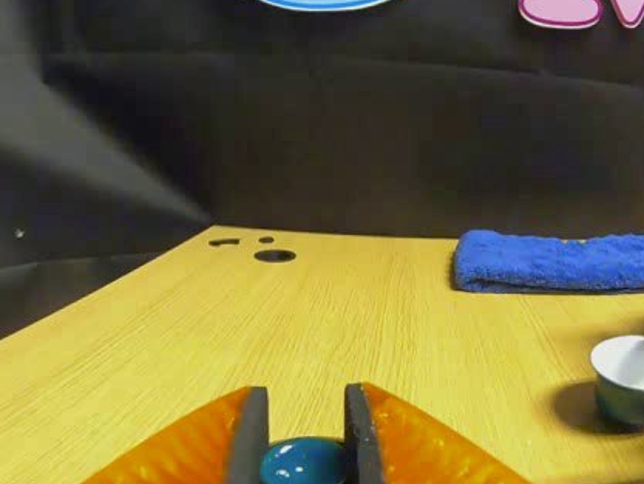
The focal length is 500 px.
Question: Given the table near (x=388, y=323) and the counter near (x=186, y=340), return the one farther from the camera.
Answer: the table

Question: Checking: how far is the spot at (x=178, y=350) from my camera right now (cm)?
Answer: 38.2 centimetres

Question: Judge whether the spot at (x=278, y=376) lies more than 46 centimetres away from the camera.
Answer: no

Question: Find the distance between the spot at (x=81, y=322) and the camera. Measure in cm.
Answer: 40.8 centimetres

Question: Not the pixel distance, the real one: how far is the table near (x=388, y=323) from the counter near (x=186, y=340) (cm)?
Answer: 18.8 centimetres

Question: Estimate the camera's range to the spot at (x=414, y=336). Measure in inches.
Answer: 17.1 inches

